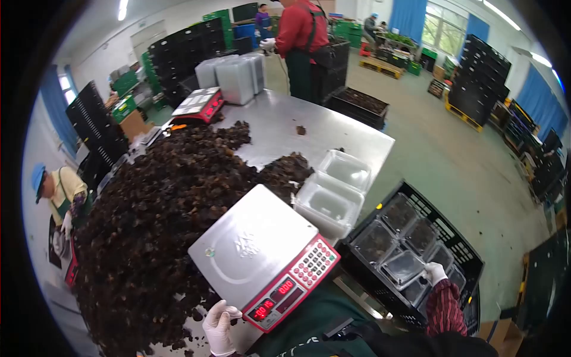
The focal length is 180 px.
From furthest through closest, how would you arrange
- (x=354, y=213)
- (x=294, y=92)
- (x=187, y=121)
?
(x=294, y=92), (x=187, y=121), (x=354, y=213)

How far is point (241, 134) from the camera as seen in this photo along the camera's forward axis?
2.598 ft

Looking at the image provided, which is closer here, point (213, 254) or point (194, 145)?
point (213, 254)

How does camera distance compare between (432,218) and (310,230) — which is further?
(432,218)

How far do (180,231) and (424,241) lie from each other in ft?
2.940

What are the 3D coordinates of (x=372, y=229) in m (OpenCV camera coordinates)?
(0.261, 0.153, 0.633)

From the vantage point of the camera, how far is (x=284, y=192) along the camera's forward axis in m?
0.613

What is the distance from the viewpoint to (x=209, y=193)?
56.9 cm

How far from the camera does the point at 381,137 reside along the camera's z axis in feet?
2.682

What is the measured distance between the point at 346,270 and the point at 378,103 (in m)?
1.752

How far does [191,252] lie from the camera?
16.11 inches

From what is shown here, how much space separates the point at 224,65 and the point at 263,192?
0.878 meters

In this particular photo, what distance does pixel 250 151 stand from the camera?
2.470ft

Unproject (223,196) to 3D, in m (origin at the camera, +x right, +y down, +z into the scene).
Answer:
(-0.268, 0.030, 0.582)

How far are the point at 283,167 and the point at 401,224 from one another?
514 millimetres

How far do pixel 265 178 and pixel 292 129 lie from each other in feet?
1.085

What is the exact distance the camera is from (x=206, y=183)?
0.580 m

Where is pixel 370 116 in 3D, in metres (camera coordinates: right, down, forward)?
(0.691, -0.723, 1.650)

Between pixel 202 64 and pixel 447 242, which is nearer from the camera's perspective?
pixel 447 242

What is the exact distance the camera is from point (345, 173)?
599mm

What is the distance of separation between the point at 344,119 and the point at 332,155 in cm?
38.1

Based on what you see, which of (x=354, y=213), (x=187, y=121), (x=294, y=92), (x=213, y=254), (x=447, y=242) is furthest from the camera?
(x=294, y=92)

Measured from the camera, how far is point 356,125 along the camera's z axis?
2.847 feet
